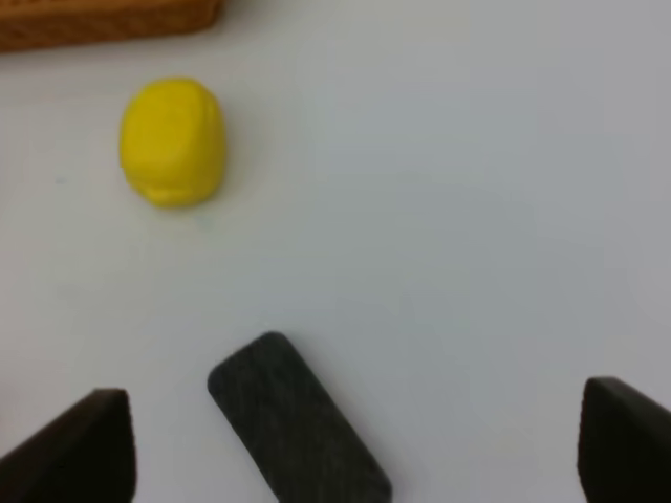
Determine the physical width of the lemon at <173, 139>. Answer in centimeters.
Somewhere near 6.0 centimeters.
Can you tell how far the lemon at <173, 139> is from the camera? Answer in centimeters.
Around 35.0 centimeters.
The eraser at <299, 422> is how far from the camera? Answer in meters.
The camera is 0.320 meters from the eraser at <299, 422>.
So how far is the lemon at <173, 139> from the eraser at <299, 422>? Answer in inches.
About 6.6 inches apart.
